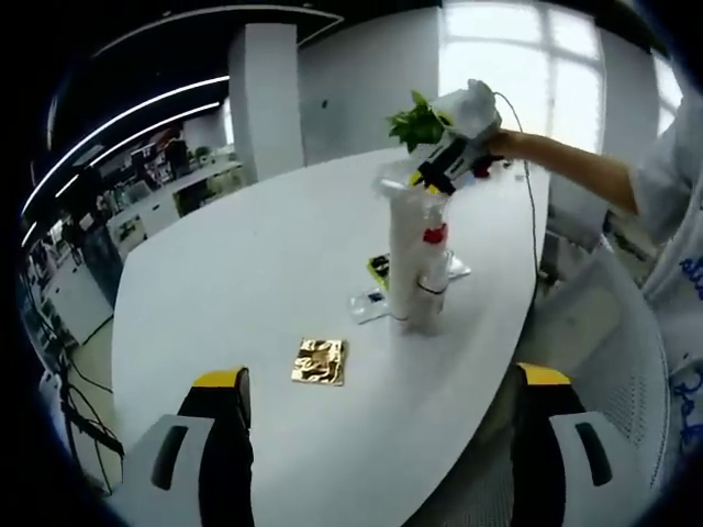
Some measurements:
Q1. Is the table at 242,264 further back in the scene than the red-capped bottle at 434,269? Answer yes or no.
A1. yes

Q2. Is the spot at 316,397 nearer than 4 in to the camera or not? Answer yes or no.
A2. no

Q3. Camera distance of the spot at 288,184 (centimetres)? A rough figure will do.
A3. around 89 cm

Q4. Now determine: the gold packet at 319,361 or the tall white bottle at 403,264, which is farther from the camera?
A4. the gold packet

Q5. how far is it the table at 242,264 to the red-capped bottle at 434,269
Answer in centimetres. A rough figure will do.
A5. around 40 cm

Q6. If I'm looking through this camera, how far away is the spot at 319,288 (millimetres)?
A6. around 376 mm

